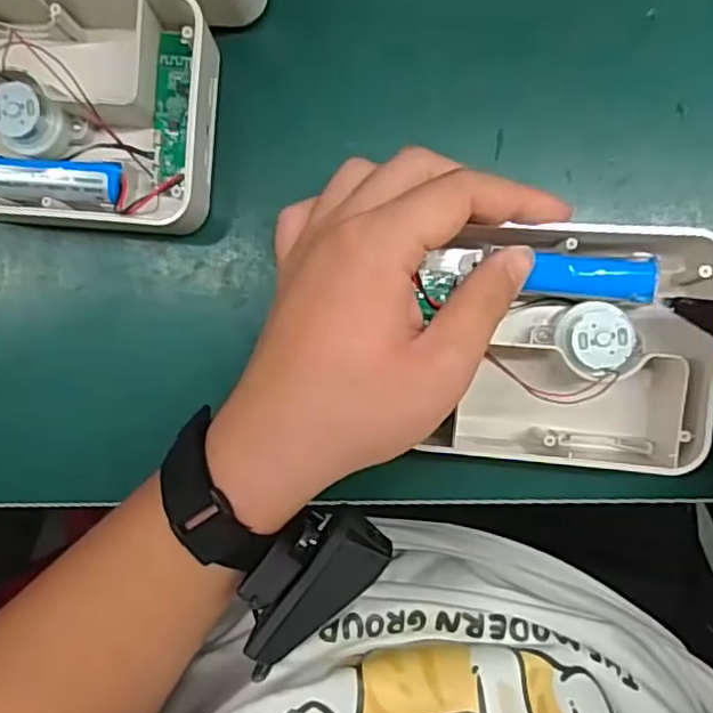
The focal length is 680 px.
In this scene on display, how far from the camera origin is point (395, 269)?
0.248 meters

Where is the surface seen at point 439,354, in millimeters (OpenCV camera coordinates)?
(30, 0, 252)

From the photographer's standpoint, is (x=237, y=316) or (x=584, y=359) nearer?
(x=584, y=359)

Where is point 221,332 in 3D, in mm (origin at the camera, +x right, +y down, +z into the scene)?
(-68, -11, 332)

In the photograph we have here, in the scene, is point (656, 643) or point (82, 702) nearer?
point (82, 702)

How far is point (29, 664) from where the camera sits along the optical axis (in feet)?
0.958

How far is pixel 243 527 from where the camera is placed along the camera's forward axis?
0.256 m

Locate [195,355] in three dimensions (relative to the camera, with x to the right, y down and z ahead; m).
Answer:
(-0.081, 0.000, 0.332)

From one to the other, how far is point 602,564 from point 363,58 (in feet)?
1.385

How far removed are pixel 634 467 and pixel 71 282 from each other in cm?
27.8

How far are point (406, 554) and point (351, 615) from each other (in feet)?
0.206

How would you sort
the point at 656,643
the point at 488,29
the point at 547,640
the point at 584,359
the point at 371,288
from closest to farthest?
the point at 371,288, the point at 584,359, the point at 488,29, the point at 547,640, the point at 656,643

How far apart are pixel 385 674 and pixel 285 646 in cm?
8.6

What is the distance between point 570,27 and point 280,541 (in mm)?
261

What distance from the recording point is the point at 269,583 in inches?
10.38

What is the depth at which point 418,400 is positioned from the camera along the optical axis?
10.01 inches

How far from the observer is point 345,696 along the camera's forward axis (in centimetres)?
32.9

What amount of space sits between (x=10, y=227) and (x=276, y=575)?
0.221 m

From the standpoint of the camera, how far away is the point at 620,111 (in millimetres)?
324

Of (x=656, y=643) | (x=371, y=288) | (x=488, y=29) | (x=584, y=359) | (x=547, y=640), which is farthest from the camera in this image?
(x=656, y=643)

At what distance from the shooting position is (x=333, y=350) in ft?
0.805

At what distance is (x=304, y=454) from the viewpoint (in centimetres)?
25.0

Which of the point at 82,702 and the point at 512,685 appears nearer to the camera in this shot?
the point at 82,702
